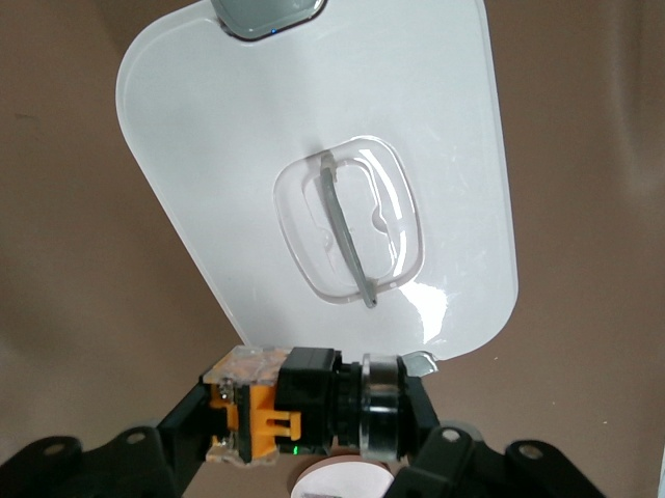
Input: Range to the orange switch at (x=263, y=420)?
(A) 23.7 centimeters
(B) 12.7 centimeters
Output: B
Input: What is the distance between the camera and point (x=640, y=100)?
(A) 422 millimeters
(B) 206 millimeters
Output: A
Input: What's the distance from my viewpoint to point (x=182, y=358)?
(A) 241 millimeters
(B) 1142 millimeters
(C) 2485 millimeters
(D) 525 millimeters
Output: D
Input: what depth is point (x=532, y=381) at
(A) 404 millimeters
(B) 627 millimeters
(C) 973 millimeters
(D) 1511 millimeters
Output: B
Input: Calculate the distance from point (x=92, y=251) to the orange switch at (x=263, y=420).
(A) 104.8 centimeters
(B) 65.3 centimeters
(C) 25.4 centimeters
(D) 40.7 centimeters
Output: D
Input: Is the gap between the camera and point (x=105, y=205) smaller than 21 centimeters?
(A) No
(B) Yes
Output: A
